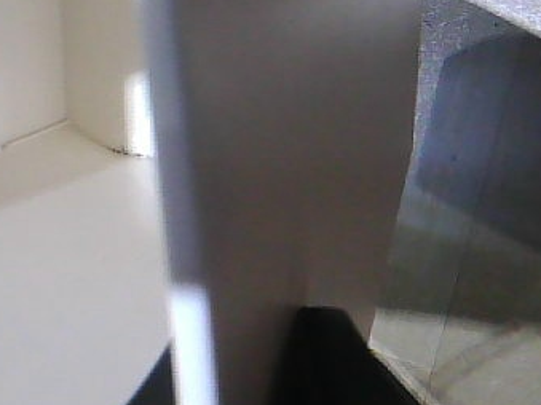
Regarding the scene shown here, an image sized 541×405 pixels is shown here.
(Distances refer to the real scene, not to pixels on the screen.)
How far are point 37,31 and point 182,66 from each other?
509 millimetres

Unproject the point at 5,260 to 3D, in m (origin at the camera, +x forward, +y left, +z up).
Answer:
(0.398, 0.133, -0.029)

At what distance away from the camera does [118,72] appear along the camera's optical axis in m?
0.61

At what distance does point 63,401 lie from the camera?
11.32 inches

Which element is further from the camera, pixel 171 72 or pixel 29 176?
pixel 29 176

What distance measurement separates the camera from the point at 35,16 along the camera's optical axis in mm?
555

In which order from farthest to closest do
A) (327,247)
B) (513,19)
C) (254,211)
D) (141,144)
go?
(513,19), (141,144), (327,247), (254,211)

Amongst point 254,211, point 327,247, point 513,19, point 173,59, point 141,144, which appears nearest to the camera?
point 173,59

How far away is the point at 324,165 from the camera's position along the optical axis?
0.16 metres

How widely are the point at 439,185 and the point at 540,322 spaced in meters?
0.15

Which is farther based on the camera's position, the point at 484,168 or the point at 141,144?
the point at 484,168

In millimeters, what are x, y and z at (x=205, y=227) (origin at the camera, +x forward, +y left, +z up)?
(93, 8, -3)

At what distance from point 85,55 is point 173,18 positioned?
1.783 feet

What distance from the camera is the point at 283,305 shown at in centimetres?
12.5

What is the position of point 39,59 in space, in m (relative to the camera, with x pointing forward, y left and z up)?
(0.568, 0.168, 0.104)

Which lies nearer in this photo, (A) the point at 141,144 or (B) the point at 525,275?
(A) the point at 141,144

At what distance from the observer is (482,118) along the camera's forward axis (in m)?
0.74

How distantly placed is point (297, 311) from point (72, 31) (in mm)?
512

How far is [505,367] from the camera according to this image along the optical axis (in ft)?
2.50

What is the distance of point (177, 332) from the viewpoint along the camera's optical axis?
88 mm

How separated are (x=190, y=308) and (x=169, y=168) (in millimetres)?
16

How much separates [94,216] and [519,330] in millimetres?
456

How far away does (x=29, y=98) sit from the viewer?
55.0cm
